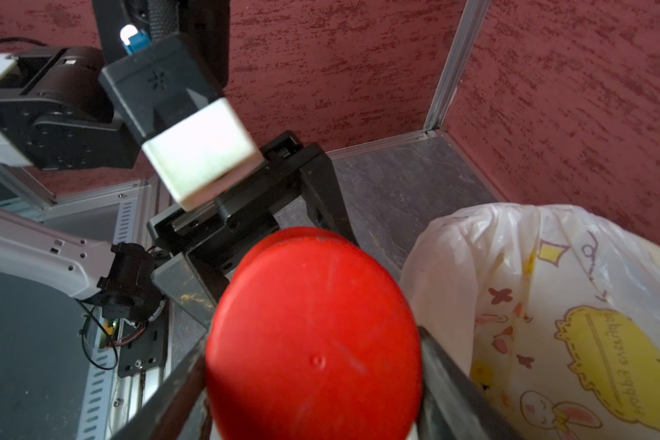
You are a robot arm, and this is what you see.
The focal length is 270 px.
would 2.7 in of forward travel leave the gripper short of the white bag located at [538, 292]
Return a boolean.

True

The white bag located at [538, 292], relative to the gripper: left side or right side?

right

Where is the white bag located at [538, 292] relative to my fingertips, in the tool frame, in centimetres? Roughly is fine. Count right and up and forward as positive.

[21, -10, 13]

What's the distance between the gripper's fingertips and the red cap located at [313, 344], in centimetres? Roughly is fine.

2

